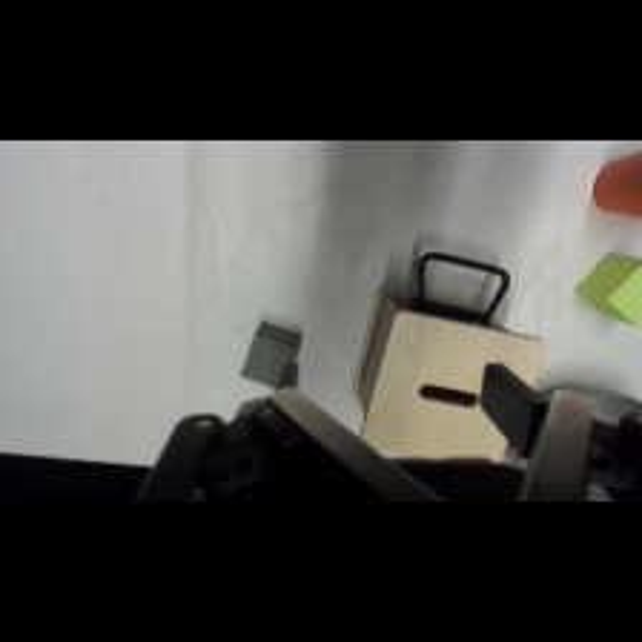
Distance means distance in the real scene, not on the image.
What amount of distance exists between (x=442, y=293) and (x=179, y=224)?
0.334m

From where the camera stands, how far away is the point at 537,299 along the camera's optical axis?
439 mm

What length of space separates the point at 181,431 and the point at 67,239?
17.36 inches

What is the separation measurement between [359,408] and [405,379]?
0.150 metres

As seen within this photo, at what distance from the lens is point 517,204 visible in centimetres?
40.6

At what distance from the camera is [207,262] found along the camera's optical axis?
427 mm

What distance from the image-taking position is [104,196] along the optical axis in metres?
0.406

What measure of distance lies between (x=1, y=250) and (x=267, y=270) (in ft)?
1.070

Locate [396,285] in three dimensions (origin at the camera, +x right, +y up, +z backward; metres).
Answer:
(0.094, 0.050, -0.434)

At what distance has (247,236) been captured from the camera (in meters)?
0.418

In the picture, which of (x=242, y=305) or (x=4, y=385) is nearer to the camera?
(x=242, y=305)

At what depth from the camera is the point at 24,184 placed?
0.402m

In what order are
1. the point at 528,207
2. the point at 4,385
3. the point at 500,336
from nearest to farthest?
the point at 500,336 < the point at 528,207 < the point at 4,385

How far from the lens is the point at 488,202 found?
0.406 m

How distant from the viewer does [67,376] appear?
1.552ft

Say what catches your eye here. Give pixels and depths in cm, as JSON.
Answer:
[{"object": "box", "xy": [437, 376], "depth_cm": 34.9}, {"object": "cup", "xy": [623, 184], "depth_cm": 36.1}, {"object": "cube", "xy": [270, 353], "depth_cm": 40.3}, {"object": "green block", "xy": [617, 288], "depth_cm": 38.2}]

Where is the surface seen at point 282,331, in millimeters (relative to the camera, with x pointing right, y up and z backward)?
(-51, -7, -445)

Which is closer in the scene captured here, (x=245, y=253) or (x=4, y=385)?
(x=245, y=253)
